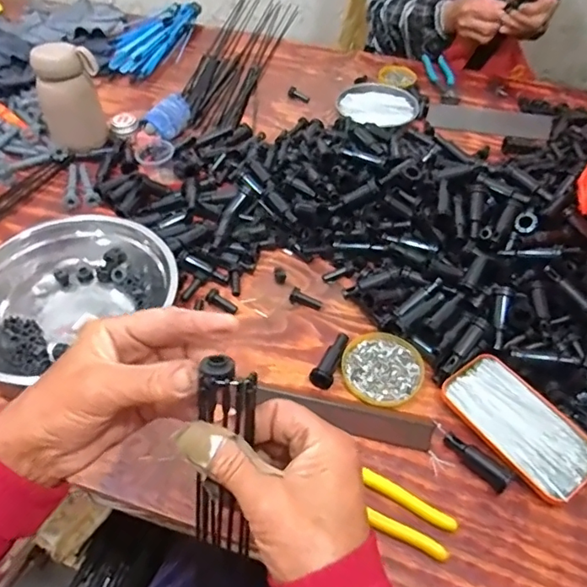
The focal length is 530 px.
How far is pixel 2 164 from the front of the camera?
0.743 m

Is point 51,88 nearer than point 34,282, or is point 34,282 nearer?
point 34,282

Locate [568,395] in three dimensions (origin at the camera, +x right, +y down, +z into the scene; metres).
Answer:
(0.270, 0.100, 0.520)

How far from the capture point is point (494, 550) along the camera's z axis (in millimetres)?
451

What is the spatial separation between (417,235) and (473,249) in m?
0.073

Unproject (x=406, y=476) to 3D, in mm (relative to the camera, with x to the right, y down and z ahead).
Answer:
(104, 169, 489)

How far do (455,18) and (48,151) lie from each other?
79.2 centimetres

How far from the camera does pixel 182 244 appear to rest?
25.33 inches

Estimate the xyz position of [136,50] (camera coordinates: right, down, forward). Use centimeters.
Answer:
(-28.5, -44.1, 95.7)

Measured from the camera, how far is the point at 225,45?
1.057m

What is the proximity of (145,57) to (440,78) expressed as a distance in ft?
1.776

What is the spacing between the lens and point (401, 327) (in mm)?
565

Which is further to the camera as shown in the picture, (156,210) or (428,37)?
(428,37)

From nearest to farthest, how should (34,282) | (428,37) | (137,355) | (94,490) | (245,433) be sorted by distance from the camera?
(245,433), (137,355), (94,490), (34,282), (428,37)

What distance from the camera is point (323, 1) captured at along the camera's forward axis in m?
1.810

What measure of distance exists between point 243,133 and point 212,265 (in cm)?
28.0

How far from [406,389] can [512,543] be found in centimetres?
16.3

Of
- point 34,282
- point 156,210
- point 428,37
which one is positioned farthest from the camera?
point 428,37

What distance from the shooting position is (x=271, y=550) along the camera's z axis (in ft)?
0.834

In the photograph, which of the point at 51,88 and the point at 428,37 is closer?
the point at 51,88

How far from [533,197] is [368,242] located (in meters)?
0.204

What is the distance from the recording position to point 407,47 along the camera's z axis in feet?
3.876

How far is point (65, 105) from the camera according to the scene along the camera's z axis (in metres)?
0.757
